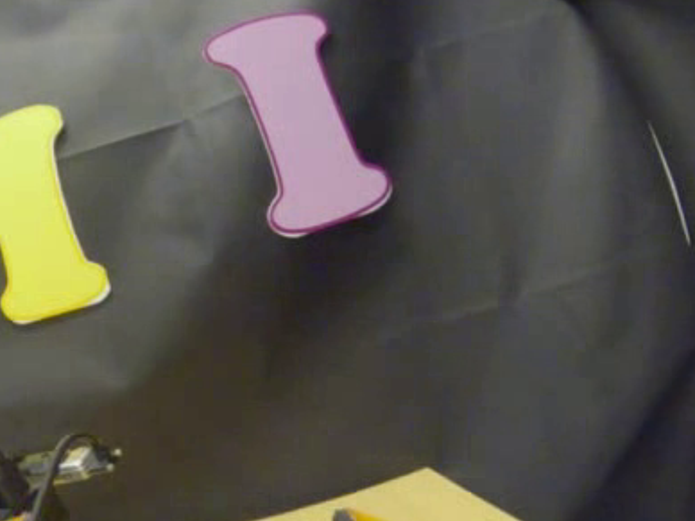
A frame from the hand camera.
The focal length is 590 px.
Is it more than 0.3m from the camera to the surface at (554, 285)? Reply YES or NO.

YES

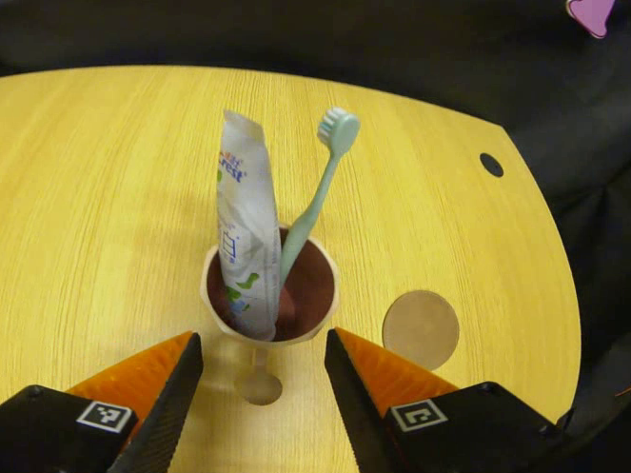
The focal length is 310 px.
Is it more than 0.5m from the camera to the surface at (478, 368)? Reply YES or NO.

NO

